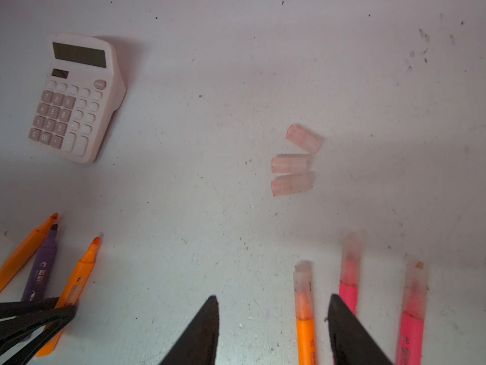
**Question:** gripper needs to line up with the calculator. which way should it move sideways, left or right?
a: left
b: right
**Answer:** a

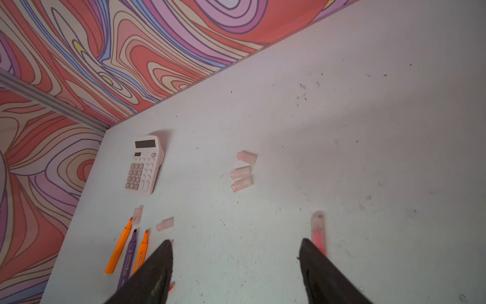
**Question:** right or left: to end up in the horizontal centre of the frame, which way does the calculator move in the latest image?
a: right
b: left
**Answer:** a

